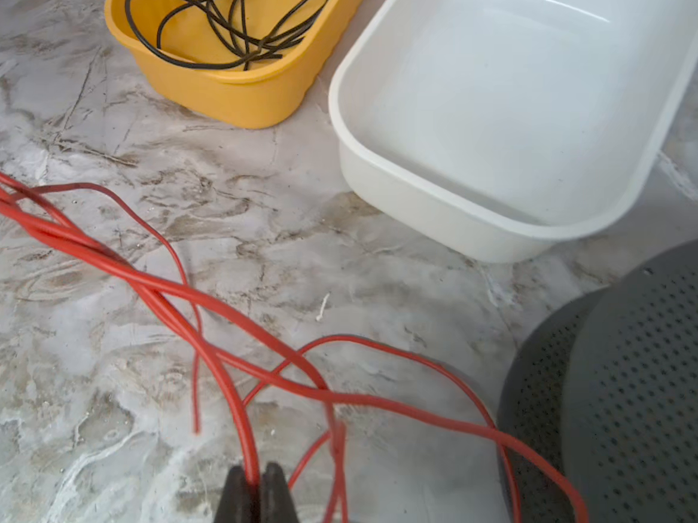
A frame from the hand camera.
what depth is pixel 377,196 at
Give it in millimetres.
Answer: 262 millimetres
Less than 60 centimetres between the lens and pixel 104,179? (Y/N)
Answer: Y
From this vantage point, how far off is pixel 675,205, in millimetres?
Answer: 307 millimetres
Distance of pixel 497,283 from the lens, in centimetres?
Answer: 28 centimetres
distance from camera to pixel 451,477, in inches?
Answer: 9 inches
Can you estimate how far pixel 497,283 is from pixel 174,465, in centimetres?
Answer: 22 centimetres
